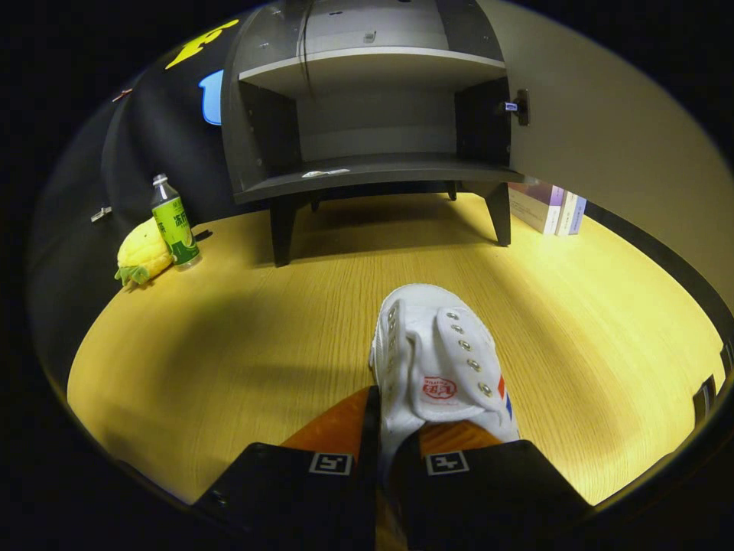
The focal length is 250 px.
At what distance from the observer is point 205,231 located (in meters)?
0.378

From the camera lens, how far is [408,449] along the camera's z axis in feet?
0.247

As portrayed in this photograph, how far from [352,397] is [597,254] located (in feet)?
1.091

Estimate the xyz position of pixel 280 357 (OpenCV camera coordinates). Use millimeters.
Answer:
(-61, 64, 159)

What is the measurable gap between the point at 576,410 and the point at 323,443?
14.7 centimetres

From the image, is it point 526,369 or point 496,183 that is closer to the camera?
point 526,369

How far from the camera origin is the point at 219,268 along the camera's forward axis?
0.879 feet

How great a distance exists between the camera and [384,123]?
307 millimetres

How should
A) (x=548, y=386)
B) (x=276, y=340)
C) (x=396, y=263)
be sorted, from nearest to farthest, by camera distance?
(x=548, y=386) < (x=276, y=340) < (x=396, y=263)

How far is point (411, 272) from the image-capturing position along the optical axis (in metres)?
0.225

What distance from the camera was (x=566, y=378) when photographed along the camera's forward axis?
0.366 feet

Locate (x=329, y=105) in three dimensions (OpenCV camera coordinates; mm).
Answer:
(-65, -287, 287)

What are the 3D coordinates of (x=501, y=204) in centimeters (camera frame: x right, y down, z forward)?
(14.0, -8.8, 22.9)

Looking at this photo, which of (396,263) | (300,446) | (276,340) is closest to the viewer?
(300,446)

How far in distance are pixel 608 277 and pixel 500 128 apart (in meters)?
0.222

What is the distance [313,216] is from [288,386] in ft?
0.949

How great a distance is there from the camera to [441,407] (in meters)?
0.090

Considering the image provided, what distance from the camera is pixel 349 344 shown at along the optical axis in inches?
6.47

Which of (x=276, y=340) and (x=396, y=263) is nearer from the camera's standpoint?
(x=276, y=340)

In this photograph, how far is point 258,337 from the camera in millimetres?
176

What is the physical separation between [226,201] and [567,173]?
0.532 meters

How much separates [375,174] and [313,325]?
0.141 meters
